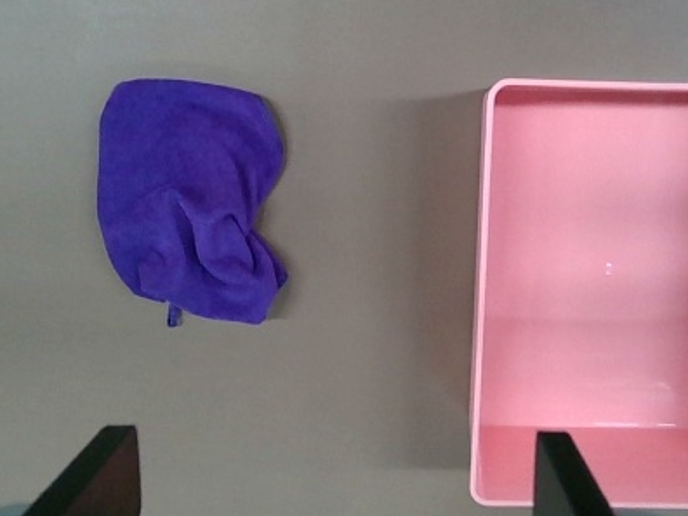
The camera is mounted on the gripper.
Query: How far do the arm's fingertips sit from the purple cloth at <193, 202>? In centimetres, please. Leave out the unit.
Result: 40.4
